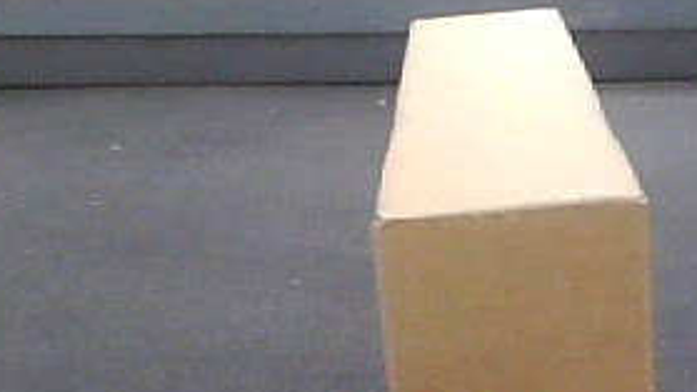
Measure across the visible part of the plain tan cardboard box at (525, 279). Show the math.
Actual span ≈ 5.4 cm
Opposite edges: (377, 291), (651, 270)
Span in pixels = √((651 − 377)² + (291 − 270)²) = 275 px
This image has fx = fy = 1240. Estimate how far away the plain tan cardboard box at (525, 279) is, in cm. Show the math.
Distance from the camera = focal length × actual span / span in pixels = 1240 × 5.4 / 275 = 24.3 cm
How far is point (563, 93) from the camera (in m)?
0.330
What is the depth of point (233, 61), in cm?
98.5
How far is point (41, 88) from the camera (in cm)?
99.9
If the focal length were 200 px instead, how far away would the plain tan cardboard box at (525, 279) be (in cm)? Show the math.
Distance from the camera = focal length × actual span / span in pixels = 200 × 5.4 / 275 = 3.9 cm
